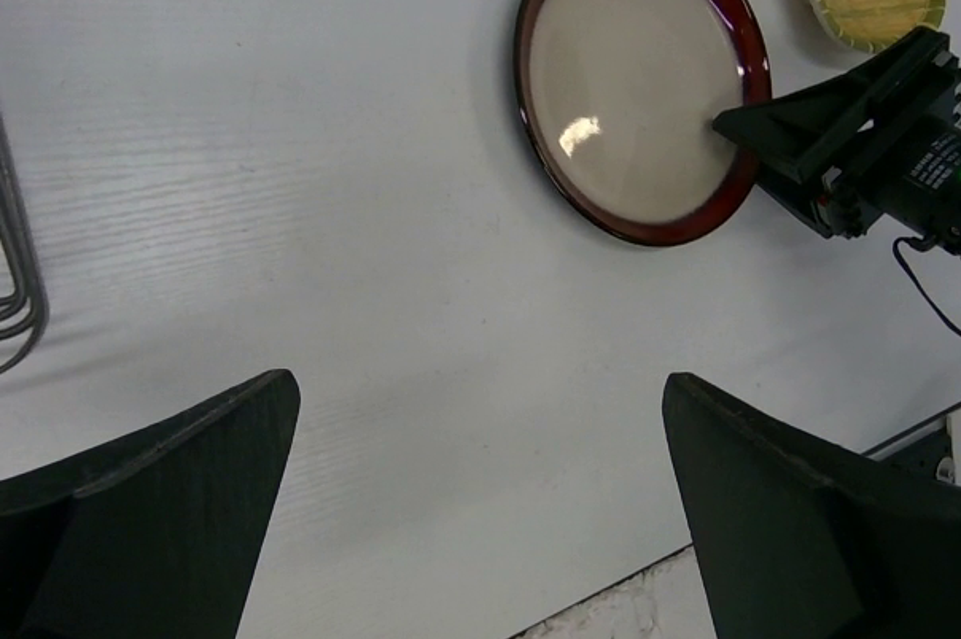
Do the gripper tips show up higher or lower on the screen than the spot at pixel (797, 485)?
Higher

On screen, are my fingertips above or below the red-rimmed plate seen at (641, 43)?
Below

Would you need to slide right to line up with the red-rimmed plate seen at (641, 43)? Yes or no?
Yes

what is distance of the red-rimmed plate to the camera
Approx. 0.400 meters

